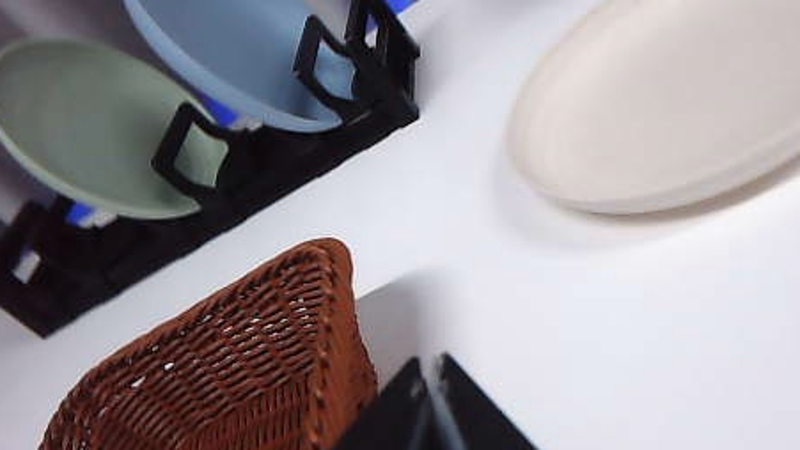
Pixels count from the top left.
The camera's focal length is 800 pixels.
Going by the hand-eye camera, the hand must shift toward the basket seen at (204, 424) down.
With respect to the fingers, the basket is located on the left.
The fingertips will meet the white plate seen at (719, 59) after a gripper-frame move of 14.9 centimetres right, 0.3 centimetres up and 29.8 centimetres forward.
The camera depth at the basket is 44.1 centimetres.
